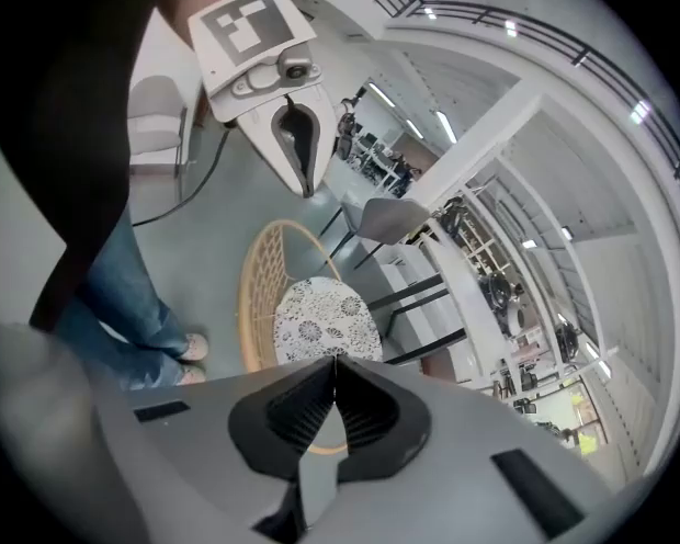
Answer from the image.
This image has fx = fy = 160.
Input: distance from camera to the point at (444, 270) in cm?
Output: 65 centimetres.
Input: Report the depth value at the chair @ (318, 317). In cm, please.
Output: 53 centimetres.
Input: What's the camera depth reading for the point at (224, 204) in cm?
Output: 107 centimetres.
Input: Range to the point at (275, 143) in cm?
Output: 12 centimetres.
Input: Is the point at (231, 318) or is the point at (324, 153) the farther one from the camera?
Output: The point at (231, 318).
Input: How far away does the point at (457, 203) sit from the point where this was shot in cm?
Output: 151 centimetres.
